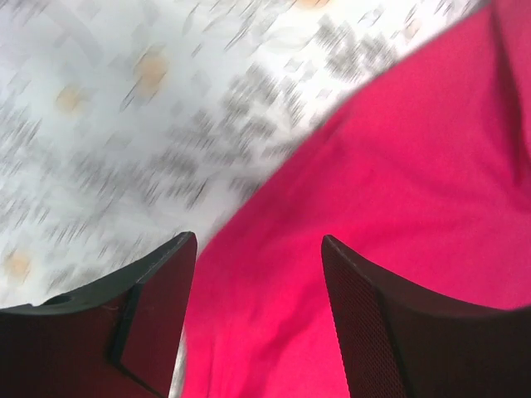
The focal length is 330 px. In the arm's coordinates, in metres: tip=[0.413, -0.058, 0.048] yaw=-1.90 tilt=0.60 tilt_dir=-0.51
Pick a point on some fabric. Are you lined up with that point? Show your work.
Fabric: pixel (416, 176)
Where the gripper would land, going straight down: (249, 216)
Gap right in the picture ~ 0.092 m
Gap up in the picture ~ 0.023 m
Picture right, in the arm's axes = (cos(yaw), sin(yaw)) = (cos(-1.90), sin(-1.90)) = (-0.323, -0.946)
Picture up, in the arm's axes = (-sin(yaw), cos(yaw)) = (0.946, -0.323)
Move = gap right * picture right + gap up * picture up = 0.092 * (-0.323, -0.946) + 0.023 * (0.946, -0.323) = (-0.008, -0.094) m
New position = tip + move = (0.413, -0.058) + (-0.008, -0.094) = (0.405, -0.152) m
Distance to move = sqrt((-0.008)**2 + (-0.094)**2) = 0.094 m
Lined up (within 0.02 m)? 0.094 >= 0.02, so no
